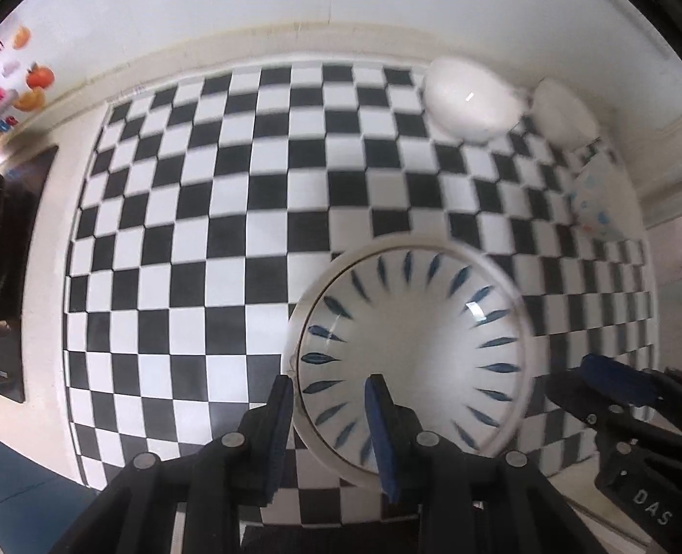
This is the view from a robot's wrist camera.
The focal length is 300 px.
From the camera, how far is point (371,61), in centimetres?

29.1 centimetres

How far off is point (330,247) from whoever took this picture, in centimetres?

24.4 centimetres

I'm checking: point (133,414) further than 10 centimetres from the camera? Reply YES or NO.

YES

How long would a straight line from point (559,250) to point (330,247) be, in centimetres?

24.9 centimetres

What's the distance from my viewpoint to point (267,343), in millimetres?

227 millimetres

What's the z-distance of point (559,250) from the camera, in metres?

0.263 metres

